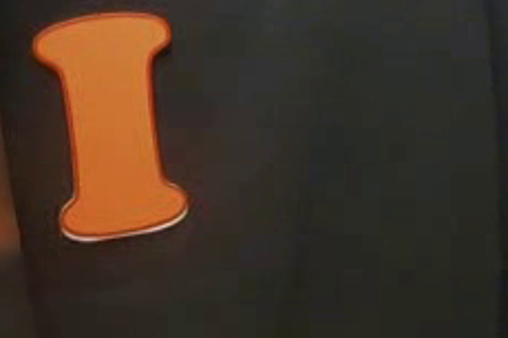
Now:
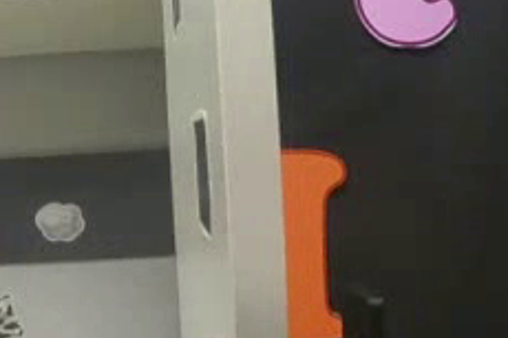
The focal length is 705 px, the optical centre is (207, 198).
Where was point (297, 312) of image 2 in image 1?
[119, 181]
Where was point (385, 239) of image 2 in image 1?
[216, 101]
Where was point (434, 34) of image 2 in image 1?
out of view
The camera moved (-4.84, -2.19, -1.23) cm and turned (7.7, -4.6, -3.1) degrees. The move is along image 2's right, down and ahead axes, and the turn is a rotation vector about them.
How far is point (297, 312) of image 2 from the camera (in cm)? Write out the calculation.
Same point in image 1: (119, 181)
Lens distortion: too large to triangulate
Depth by eye ≈ 28.9 cm
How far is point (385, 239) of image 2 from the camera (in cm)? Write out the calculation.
Same point in image 1: (216, 101)
Lens distortion: too large to triangulate
Depth by eye ≈ 29.2 cm
